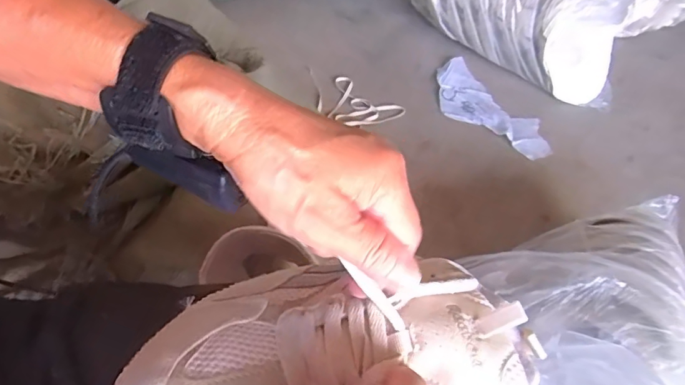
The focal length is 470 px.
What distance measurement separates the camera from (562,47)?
899 millimetres

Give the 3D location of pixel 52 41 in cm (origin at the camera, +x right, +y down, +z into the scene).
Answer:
(-12.5, -6.5, 20.2)

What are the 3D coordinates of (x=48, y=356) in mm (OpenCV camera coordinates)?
(-144, 80, 228)

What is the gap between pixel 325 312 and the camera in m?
0.240

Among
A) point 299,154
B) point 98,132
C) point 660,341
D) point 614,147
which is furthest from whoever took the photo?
point 614,147

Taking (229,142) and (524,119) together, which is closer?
(229,142)

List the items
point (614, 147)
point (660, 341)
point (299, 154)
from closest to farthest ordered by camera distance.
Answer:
point (299, 154)
point (660, 341)
point (614, 147)

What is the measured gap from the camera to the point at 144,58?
0.639 ft

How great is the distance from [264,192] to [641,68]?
106.7cm

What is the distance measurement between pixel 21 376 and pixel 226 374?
0.333 feet

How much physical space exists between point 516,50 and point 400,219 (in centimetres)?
83.2

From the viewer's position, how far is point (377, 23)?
1.152 m

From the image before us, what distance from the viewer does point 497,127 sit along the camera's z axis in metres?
0.895

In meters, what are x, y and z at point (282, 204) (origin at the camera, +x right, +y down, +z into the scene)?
(-0.025, 0.005, 0.195)

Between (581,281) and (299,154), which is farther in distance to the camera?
(581,281)

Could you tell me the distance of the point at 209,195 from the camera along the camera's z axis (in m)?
0.256

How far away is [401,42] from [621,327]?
2.717ft

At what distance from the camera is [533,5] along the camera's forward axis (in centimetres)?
89.7

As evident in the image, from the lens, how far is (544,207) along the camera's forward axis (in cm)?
79.7

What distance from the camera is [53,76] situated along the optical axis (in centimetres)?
21.5

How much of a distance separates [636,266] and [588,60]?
574 mm

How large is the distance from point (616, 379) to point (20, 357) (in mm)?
379

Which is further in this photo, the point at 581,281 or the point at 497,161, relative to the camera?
the point at 497,161
